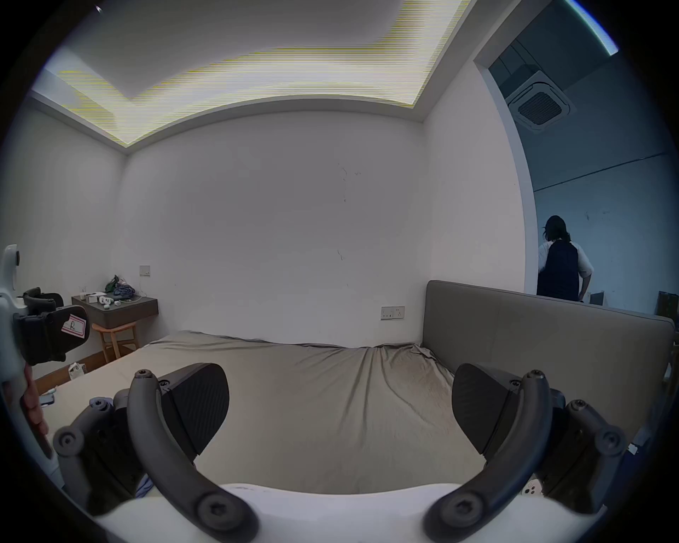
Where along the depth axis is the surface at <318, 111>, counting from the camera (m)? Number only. 1.315
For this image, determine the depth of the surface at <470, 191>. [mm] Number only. 913
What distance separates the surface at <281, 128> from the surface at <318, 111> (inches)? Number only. 13.3
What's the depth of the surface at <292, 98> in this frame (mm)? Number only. 1149
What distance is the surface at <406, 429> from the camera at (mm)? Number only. 570
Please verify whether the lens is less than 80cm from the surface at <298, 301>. No.
